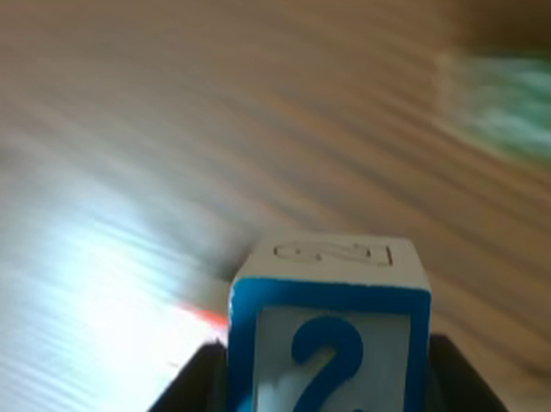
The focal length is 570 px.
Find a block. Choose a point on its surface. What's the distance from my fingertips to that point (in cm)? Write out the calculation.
Where the fingertips would meet: at (312, 383), depth ≈ 9.5 cm
Block: at (329, 291), depth ≈ 8.3 cm
Ahead = object depth − fingertip depth = 8.3 − 9.5 = -1.2 cm
Right of the fingertips ≈ 0.2 cm
Down from the fingertips ≈ -1.8 cm
Distance = √(ahead² + right² + down²) = √((-1.2)² + 0.2² + (-1.8)²) = 2.2 cm
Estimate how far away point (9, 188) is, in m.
0.231
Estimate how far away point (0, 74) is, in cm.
22.3
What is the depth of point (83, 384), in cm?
24.5
